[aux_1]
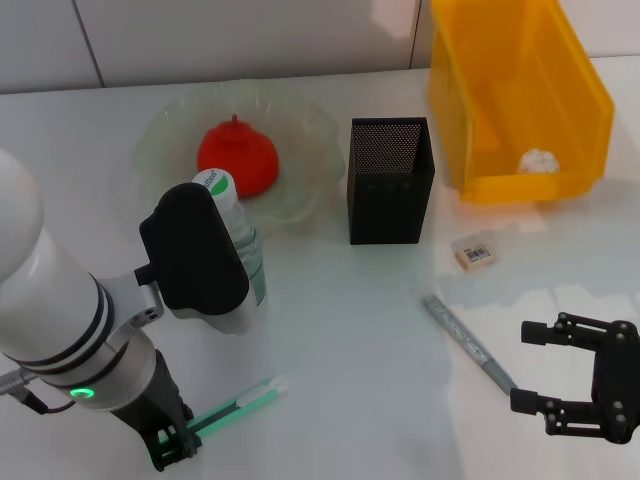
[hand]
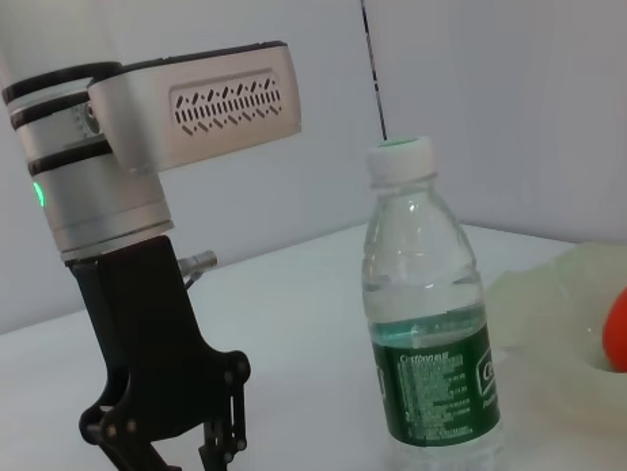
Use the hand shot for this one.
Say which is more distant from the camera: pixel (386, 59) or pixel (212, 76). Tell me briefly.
Pixel (386, 59) is farther.
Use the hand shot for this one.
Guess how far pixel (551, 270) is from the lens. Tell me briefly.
Roughly 56.1 centimetres from the viewpoint.
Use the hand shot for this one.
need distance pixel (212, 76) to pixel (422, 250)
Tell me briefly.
Around 13.0 centimetres.
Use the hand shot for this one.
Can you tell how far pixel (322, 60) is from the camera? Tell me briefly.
Somewhere near 99.1 centimetres.
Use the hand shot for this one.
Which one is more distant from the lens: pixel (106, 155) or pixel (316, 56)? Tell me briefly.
The more distant is pixel (316, 56).
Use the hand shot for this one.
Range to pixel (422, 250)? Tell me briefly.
Pixel (422, 250) sits about 39.2 centimetres away.
